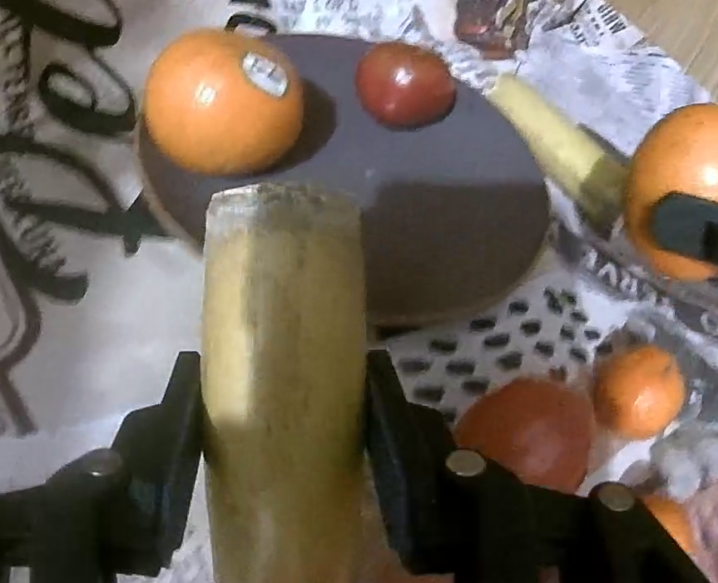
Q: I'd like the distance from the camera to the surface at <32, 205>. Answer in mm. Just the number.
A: 184
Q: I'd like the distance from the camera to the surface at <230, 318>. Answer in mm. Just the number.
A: 100
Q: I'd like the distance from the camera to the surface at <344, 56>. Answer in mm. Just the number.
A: 276
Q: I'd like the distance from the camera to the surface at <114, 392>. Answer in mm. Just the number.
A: 157
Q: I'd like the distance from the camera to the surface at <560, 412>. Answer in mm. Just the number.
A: 142
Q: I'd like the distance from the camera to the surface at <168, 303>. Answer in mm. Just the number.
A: 181
